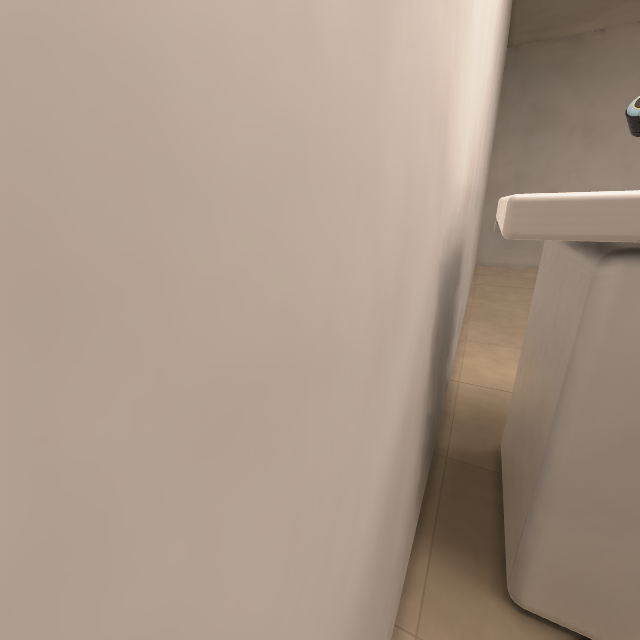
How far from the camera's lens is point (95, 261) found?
0.060 meters

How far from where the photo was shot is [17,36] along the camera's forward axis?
0.153 ft

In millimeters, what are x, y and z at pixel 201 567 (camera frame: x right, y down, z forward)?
(-37, 77, 99)

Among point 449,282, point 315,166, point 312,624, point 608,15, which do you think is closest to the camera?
point 315,166

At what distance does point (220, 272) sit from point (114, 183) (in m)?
0.033

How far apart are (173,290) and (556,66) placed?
18.053 feet

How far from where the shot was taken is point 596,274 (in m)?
0.507

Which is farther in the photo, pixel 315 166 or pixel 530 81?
pixel 530 81

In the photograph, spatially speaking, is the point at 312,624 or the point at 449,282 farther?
the point at 449,282

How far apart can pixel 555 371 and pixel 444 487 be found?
651 mm

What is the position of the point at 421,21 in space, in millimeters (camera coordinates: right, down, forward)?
(77, -228, 242)

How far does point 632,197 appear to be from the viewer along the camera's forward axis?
1.434 ft

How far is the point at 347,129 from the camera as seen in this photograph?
151mm

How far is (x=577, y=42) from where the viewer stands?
11.830 ft

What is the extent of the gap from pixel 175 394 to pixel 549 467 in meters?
0.778

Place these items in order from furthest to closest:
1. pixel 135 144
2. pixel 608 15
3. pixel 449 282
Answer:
1. pixel 608 15
2. pixel 449 282
3. pixel 135 144

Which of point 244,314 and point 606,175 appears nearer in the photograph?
point 244,314

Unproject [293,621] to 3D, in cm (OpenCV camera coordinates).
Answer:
(-1.5, 16.6, 17.4)

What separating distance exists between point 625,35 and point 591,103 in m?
0.626

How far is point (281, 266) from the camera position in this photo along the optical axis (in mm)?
117

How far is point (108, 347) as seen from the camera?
0.064 meters

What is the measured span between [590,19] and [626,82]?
81.5 cm

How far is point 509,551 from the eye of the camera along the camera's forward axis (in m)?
0.806
